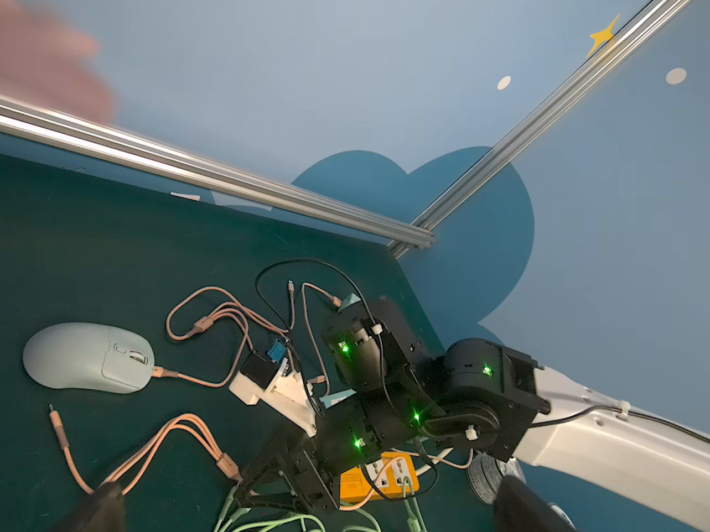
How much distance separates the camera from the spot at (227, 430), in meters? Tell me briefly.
The camera is 0.393 m from the spot at (227, 430).
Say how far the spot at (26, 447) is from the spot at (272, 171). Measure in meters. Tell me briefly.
Approximately 0.477 m.
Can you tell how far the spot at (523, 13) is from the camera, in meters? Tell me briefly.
Roughly 0.604 m from the viewpoint.
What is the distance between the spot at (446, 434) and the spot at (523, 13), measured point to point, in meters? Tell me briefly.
Roughly 0.599 m.
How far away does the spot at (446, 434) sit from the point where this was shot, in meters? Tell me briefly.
About 0.289 m.
